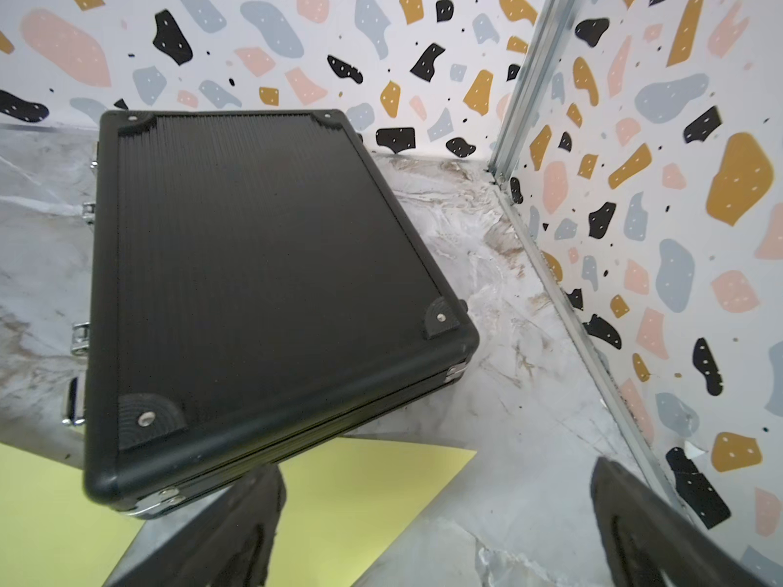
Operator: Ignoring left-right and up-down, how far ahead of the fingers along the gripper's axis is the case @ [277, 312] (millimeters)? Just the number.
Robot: 109
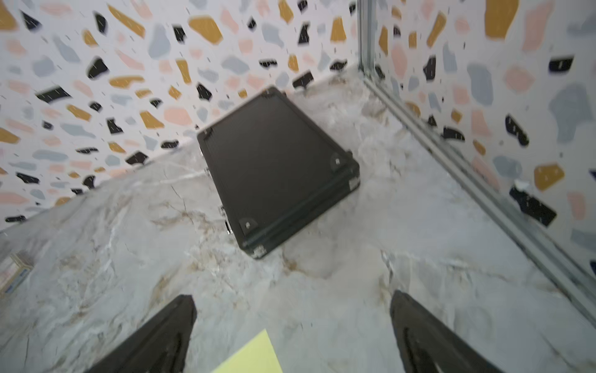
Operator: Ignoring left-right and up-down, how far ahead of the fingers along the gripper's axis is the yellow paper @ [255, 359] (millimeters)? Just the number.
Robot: 82
